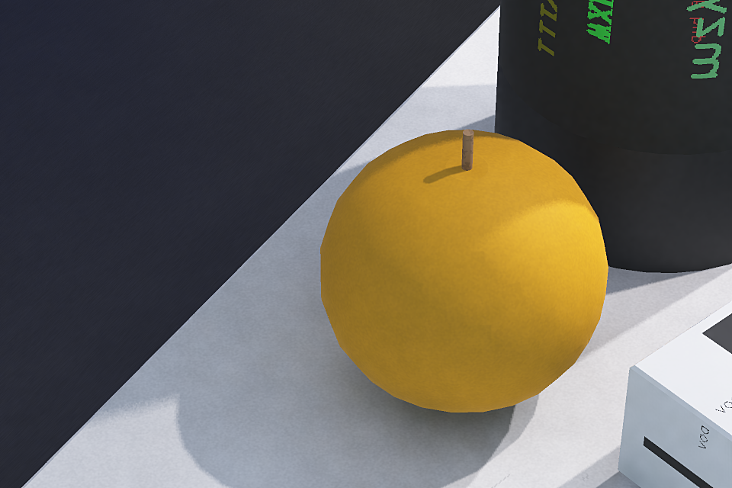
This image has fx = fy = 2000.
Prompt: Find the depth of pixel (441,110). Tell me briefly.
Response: Close to 587 millimeters.

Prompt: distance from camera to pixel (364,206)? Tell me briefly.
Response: Looks like 466 millimeters.

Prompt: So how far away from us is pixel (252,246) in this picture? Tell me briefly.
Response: Roughly 1503 millimeters.

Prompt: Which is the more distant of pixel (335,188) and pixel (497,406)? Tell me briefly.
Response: Pixel (335,188), it's more distant.

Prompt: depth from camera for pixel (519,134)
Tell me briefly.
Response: It's about 532 millimeters away.

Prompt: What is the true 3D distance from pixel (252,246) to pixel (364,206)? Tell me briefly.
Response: ~1041 millimeters

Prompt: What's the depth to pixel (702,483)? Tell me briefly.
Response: That's 453 millimeters.

